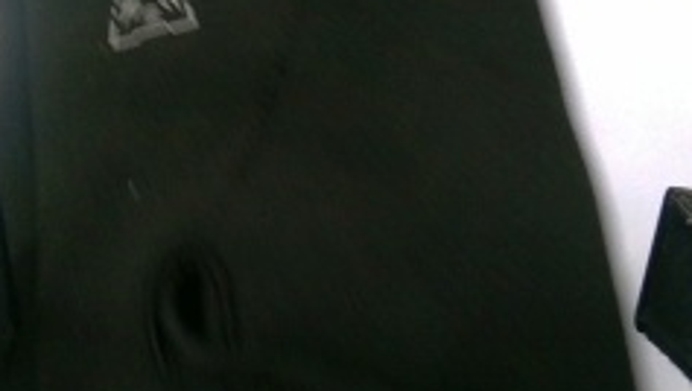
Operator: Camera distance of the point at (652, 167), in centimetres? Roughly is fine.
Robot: 13 centimetres
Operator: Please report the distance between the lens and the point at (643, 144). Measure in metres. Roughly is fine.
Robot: 0.13 metres
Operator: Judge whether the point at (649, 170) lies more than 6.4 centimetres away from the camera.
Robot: Yep
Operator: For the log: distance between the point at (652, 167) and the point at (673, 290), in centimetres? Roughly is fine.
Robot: 6 centimetres
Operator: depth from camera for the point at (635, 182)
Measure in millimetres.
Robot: 127 millimetres
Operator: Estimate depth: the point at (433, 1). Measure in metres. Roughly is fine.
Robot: 0.13 metres
